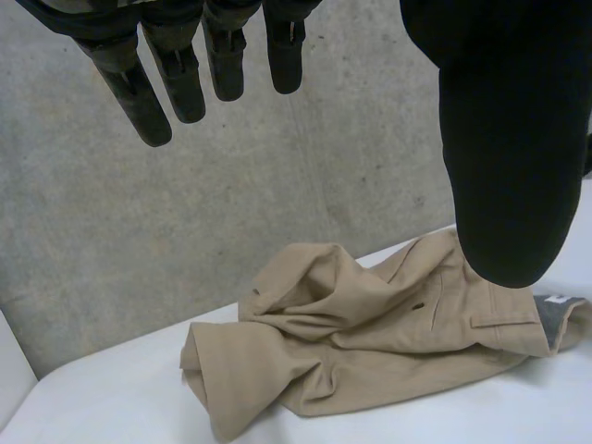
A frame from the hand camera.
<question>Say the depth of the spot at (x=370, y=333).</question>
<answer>The z-distance from the camera to the spot at (x=370, y=333) is 42.6cm.</answer>
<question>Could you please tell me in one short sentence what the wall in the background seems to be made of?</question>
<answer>The wall seems to be made of concrete.</answer>
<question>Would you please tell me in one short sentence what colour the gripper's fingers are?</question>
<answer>The gripper's fingers are black.</answer>
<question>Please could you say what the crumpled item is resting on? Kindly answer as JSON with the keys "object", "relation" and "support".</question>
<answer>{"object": "crumpled garment", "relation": "on", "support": "white surface"}</answer>
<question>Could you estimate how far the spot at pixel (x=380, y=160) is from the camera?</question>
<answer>From the look of it, the spot at pixel (x=380, y=160) is 72.7cm from the camera.</answer>
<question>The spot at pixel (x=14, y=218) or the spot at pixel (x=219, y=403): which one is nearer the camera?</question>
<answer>Depth-wise, of the spot at pixel (x=14, y=218) and the spot at pixel (x=219, y=403), the nearer is the spot at pixel (x=219, y=403).</answer>
